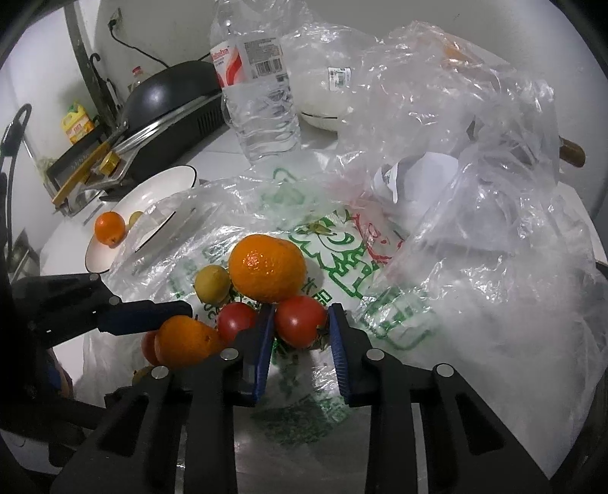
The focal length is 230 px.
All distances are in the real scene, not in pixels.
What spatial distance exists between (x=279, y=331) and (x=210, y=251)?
0.10m

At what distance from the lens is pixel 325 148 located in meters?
0.27

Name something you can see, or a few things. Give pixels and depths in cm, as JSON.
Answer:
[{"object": "big orange", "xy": [267, 268], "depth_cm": 11.8}, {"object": "cherry tomato", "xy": [300, 321], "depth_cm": 11.0}]

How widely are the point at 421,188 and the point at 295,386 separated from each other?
126 mm

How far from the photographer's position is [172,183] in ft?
0.88

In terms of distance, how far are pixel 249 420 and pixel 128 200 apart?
12.77 inches

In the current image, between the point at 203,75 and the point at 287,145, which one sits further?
the point at 203,75

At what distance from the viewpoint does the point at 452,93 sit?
0.09m

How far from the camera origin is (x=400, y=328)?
0.11 meters

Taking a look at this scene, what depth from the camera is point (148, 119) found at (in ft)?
1.11

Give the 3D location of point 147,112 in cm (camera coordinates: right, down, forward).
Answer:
(-30.6, -27.0, 33.4)

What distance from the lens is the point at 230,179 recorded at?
0.18 meters

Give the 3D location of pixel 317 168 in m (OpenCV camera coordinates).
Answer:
(0.012, -0.058, 0.165)

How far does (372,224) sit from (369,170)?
0.113 feet

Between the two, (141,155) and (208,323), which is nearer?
(208,323)

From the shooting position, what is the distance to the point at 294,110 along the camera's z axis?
8.34 inches

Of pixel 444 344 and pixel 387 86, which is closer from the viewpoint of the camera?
pixel 444 344

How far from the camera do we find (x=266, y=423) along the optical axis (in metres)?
0.10
